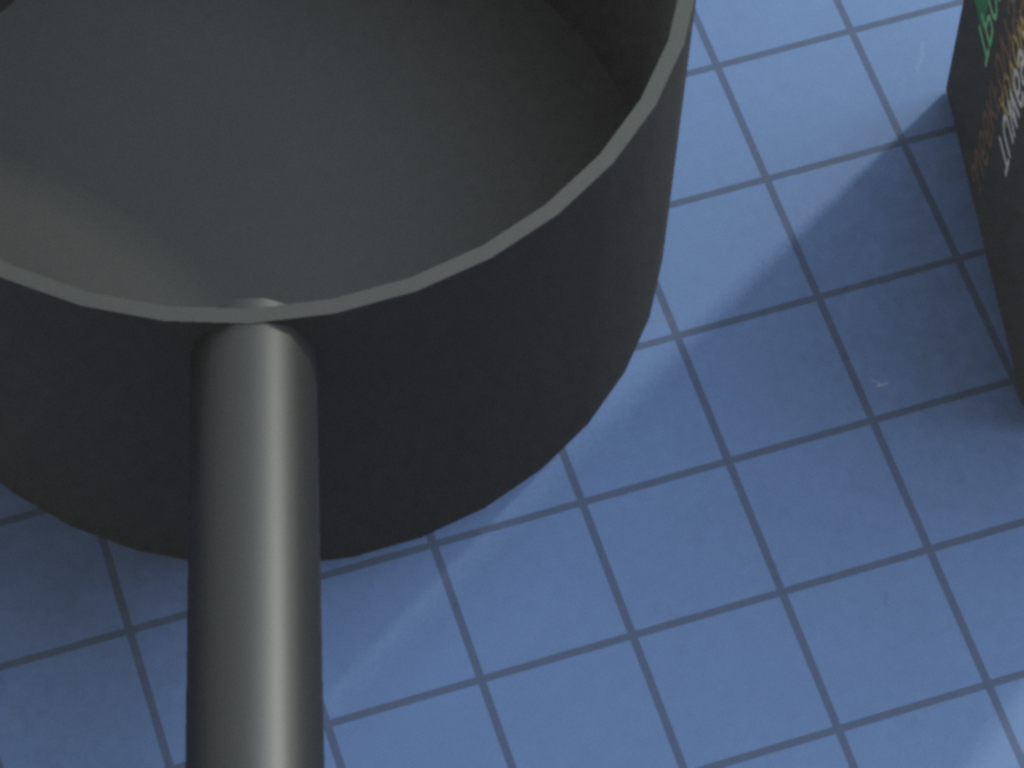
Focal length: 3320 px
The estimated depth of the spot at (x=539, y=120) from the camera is 0.707 m.
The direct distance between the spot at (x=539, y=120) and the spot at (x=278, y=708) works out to 0.219 m.
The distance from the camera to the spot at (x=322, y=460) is 0.620 m.
